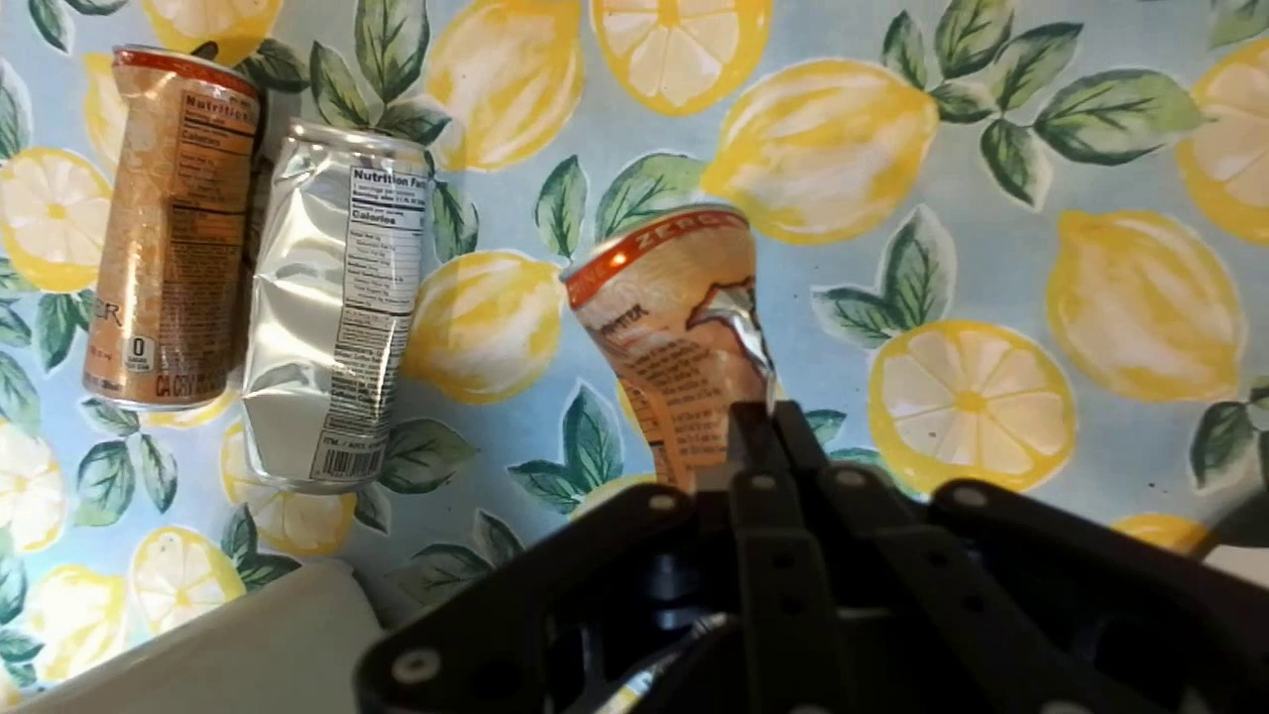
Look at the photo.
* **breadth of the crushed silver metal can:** 6.5 cm
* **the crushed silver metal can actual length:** 15.3 cm
